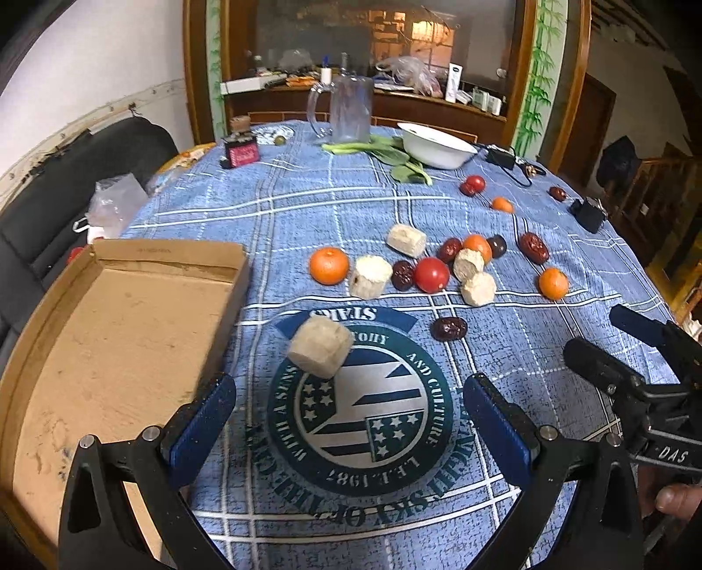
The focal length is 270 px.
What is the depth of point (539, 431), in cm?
6.1
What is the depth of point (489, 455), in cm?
13.3
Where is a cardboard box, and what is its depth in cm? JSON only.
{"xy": [120, 343], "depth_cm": 15.5}
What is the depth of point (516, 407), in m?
0.075
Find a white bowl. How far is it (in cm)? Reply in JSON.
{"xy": [437, 149], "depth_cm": 37.7}
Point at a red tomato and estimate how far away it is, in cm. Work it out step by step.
Location: (432, 274)
Edges: (432, 257), (432, 293)
Apparent span = 293 − 257 = 36 px
Real span ≈ 3.0 cm
Depth = focal length × real span ÷ apparent span = 270 × 3.0 ÷ 36 = 22.5 cm
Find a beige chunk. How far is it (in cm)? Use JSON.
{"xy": [320, 347], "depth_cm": 15.3}
